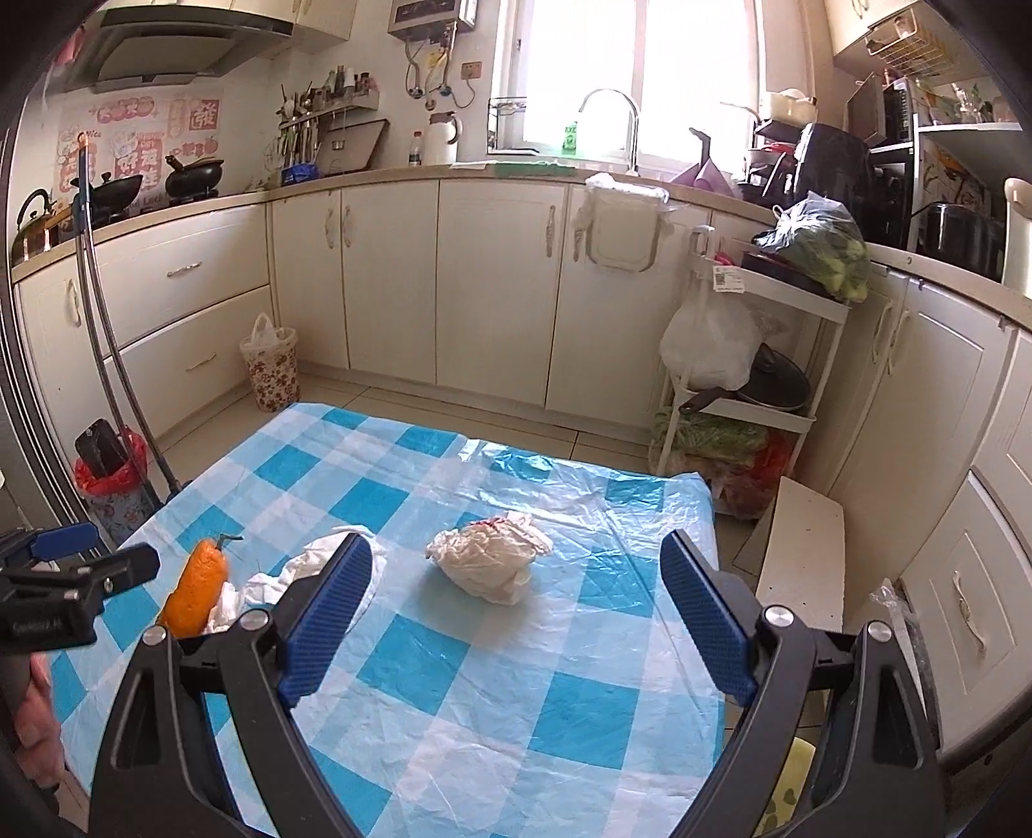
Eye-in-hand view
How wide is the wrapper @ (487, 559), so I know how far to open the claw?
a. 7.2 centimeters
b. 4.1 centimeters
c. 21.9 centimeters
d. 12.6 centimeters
a. 7.2 centimeters
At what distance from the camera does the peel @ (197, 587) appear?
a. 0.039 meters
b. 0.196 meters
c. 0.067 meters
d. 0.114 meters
b. 0.196 meters
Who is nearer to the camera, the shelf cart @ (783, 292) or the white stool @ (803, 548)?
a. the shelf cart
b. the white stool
b. the white stool
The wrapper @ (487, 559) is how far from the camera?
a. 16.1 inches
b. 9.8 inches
b. 9.8 inches
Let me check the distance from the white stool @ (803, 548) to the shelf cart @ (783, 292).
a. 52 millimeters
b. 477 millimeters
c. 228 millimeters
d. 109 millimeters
b. 477 millimeters
